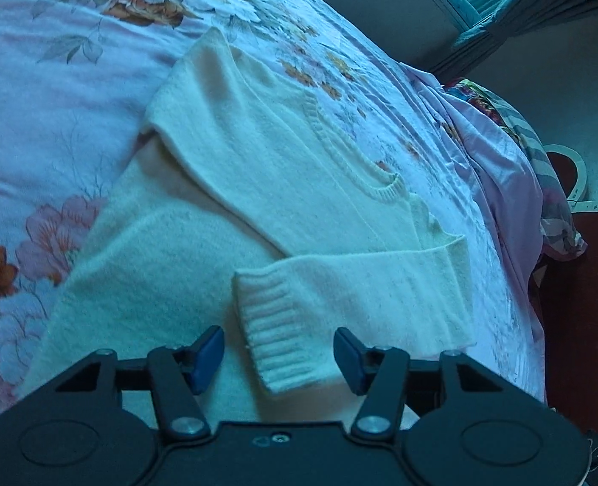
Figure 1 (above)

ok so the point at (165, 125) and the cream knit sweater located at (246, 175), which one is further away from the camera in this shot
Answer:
The cream knit sweater located at (246, 175), by depth.
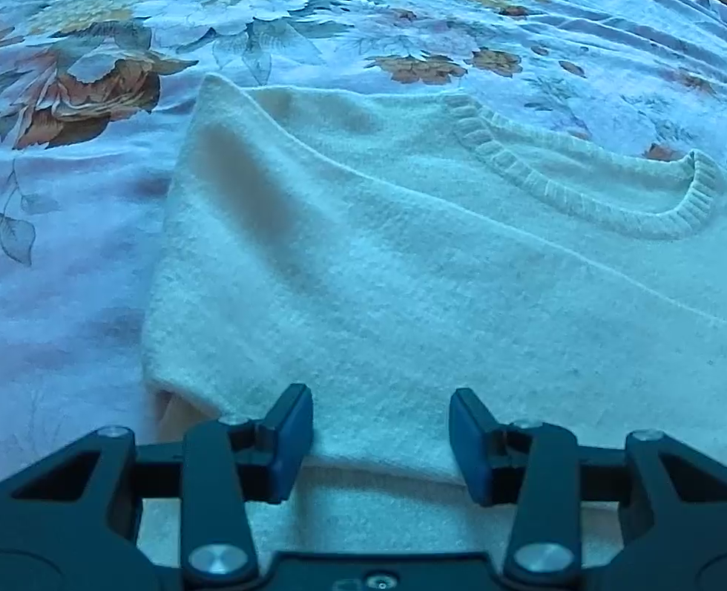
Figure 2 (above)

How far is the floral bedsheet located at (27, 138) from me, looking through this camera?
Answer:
Its depth is about 0.253 m.
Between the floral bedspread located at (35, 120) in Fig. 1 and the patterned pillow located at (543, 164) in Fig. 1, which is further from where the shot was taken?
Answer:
Farther: the patterned pillow
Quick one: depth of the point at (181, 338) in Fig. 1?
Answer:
I'd estimate 0.139 m.
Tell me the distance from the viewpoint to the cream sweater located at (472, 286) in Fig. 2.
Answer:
The camera is 0.201 m from the cream sweater located at (472, 286) in Fig. 2.
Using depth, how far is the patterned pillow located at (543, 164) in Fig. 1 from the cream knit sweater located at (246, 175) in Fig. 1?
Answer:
Roughly 1.070 m.
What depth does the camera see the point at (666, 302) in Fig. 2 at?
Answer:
About 0.213 m.
